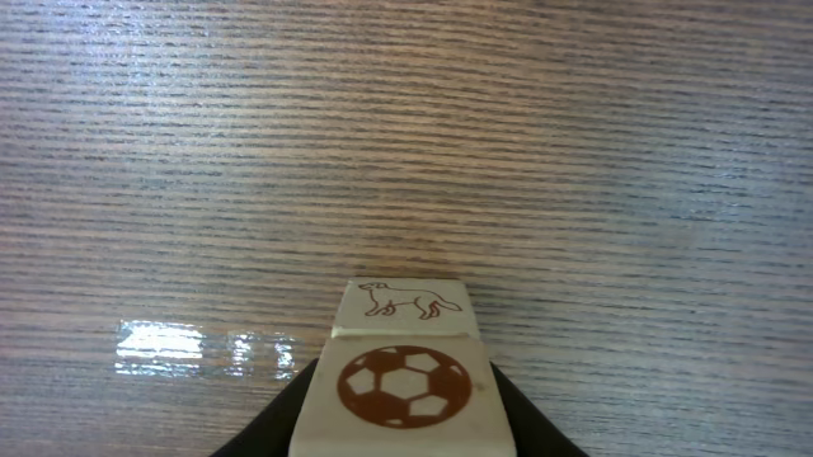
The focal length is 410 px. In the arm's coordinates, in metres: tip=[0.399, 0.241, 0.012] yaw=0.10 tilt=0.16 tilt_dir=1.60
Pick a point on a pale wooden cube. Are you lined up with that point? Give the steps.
Pale wooden cube: at (402, 400)
Going straight down, the gripper lands at: (401, 329)
Offset right in the picture ≈ 0.000 m
Offset up in the picture ≈ 0.011 m, after correcting for the viewing angle (in raw pixels, the point is below the landing spot)
Picture right, in the arm's axes = (cos(yaw), sin(yaw)) = (cos(0.10), sin(0.10)) = (0.995, 0.100)
Picture up, in the arm's axes = (-sin(yaw), cos(yaw)) = (-0.100, 0.995)
Move = offset right * picture right + offset up * picture up = 0.000 * (0.995, 0.100) + 0.011 * (-0.100, 0.995) = (-0.001, 0.011) m
Target = tip + move = (0.399, 0.241) + (-0.001, 0.011) = (0.398, 0.252) m
Length of the move = sqrt((-0.001)^2 + 0.011^2) = 0.011 m
Lined up (within 0.02 m)? 0.011 < 0.02, so yes
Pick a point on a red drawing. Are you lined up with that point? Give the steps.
Red drawing: at (388, 297)
Going straight down, the gripper lands at: (401, 329)
Offset right in the picture ≈ -0.003 m
Offset up in the picture ≈ 0.014 m
Picture right, in the arm's axes = (cos(yaw), sin(yaw)) = (cos(0.10), sin(0.10)) = (0.995, 0.100)
Picture up, in the arm's axes = (-sin(yaw), cos(yaw)) = (-0.100, 0.995)
Move = offset right * picture right + offset up * picture up = -0.003 * (0.995, 0.100) + 0.014 * (-0.100, 0.995) = (-0.004, 0.014) m
Target = tip + move = (0.399, 0.241) + (-0.004, 0.014) = (0.395, 0.255) m
Length of the move = sqrt((-0.004)^2 + 0.014^2) = 0.015 m
Lined up (within 0.02 m)? 0.015 < 0.02, so yes
